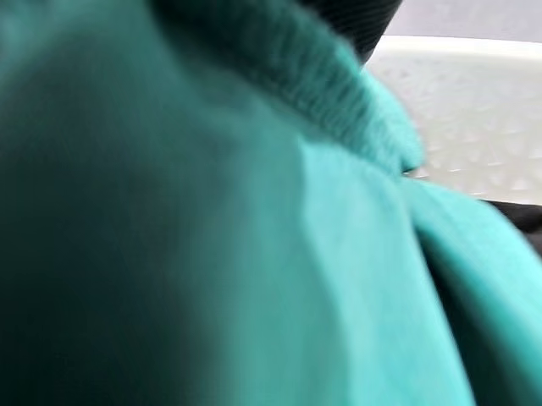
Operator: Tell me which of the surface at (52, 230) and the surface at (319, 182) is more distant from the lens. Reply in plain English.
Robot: The surface at (319, 182).
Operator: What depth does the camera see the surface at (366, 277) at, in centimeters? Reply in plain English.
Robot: Roughly 8.4 centimeters.
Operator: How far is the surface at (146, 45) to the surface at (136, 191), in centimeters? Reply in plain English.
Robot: ~3.8 centimeters
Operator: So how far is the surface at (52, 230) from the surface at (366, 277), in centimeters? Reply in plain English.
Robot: Estimated: 8.7 centimeters.
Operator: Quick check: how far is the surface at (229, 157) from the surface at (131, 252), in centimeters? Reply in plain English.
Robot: Approximately 3.5 centimeters.
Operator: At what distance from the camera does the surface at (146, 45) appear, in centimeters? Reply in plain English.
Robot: 6.9 centimeters.
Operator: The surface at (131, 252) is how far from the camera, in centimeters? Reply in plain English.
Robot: Roughly 6.8 centimeters.
